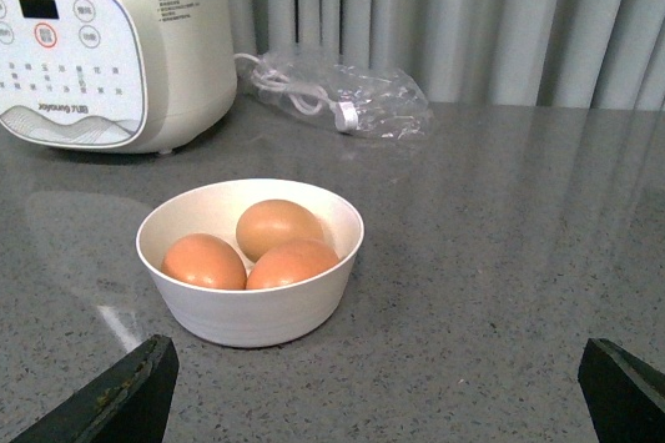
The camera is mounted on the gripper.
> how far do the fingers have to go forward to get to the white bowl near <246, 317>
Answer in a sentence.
In the pointing direction, the distance still to close between the jaws and the white bowl near <246, 317> is 4 inches.
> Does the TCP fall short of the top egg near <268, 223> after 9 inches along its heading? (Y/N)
N.
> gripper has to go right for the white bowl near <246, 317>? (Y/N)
N.
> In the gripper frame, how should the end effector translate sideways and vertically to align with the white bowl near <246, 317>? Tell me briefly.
Move the gripper 2 inches left and 3 inches down.
